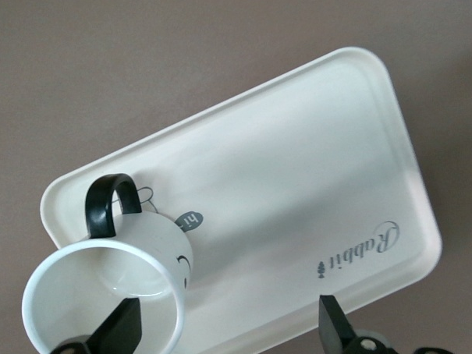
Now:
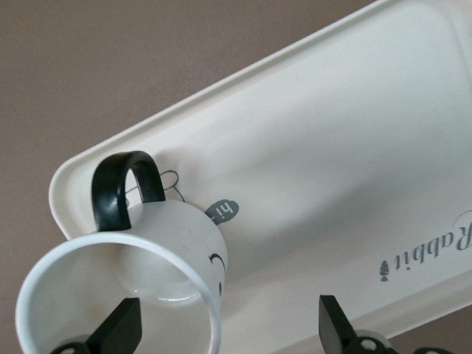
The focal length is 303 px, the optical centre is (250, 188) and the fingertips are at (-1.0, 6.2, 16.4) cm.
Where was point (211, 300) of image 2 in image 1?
[178, 294]
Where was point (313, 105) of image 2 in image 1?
[263, 137]
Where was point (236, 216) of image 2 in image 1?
[201, 225]
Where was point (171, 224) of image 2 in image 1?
[147, 232]
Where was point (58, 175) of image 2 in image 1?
[49, 190]
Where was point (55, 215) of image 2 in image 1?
[45, 224]
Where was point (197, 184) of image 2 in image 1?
[169, 198]
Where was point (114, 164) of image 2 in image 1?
[103, 185]
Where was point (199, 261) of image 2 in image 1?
[169, 262]
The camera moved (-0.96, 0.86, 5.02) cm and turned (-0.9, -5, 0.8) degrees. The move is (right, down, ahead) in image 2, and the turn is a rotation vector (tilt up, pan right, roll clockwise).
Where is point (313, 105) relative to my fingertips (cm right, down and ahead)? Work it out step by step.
In image 1: (263, 137)
Lens distortion: small
With the camera's turn undone = (263, 137) rotated by (0.9, 5, -0.8) degrees = (289, 131)
Parallax in y = 131 − 105 = 26 px
Pixels from centre = 131 − 188 = -57 px
Depth = (focal length × move down − pixels from centre × move ahead) / parallax = (303 × 0.86 − (-57) × 5.02) / 26 = (260.58 − (-286.14)) / 26 = 546.72 / 26 = 21.0 cm
Right of the camera = (x − centre x) × depth / focal length = (313 − 250) × 21.0 / 303 = 4.4 cm
Down from the camera = (y − centre y) × depth / focal length = (105 − 188) × 21.0 / 303 = -5.8 cm
Offset = (right, down, depth) − fingertips = (4.4, -5.8, 21.0) − (-1.0, 6.2, 16.4) = (5.4, -12.0, 4.6) cm
Between the fingers? no
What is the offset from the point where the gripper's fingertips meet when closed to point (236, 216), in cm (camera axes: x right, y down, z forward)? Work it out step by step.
In image 1: (201, 225)
Lens distortion: small
With the camera's turn undone = (201, 225) rotated by (0.9, 5, -0.8) degrees = (228, 220)
Parallax in x = 228 − 236 = -8 px, too small to triangulate
Depth by eye ≈ 21.9 cm
Right of the camera = (x − centre x) × depth / focal length = (236 − 250) × 21.9 / 303 = -1.0 cm
Down from the camera = (y − centre y) × depth / focal length = (216 − 188) × 21.9 / 303 = 2.0 cm
Offset = (right, down, depth) − fingertips = (-1.0, 2.0, 21.9) − (-1.0, 6.2, 16.4) = (0.0, -4.2, 5.5) cm
Between the fingers? no
